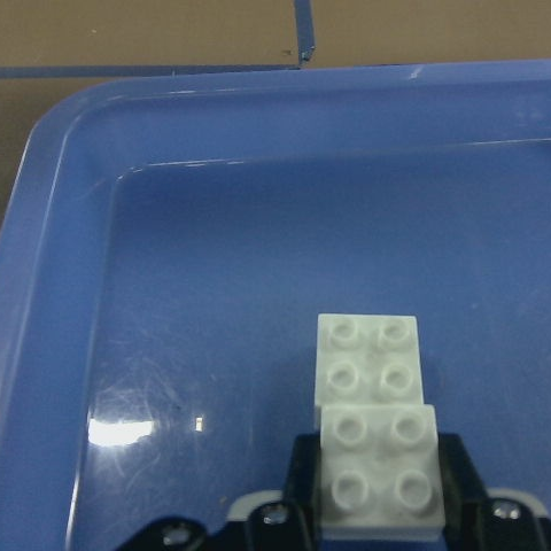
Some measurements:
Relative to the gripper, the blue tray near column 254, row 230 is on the left.
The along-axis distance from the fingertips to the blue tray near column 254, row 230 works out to 6.6 centimetres.
